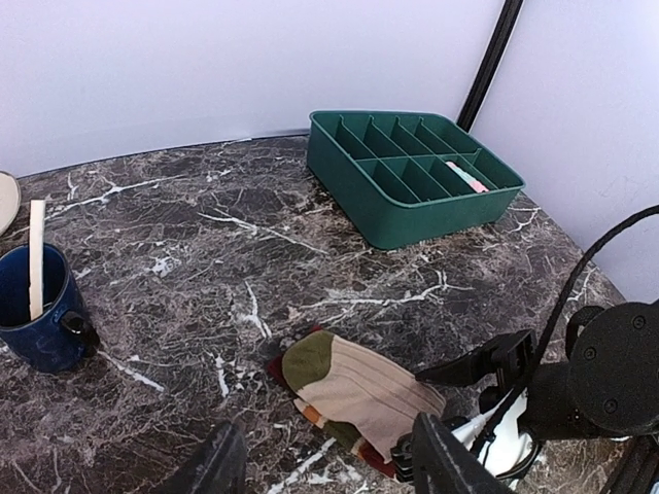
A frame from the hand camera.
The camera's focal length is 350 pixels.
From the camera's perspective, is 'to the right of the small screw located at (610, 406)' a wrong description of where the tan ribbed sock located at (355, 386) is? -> yes
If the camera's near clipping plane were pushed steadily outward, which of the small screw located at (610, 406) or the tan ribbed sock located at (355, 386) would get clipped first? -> the small screw
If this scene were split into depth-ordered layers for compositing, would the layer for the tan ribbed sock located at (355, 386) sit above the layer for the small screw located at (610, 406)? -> no
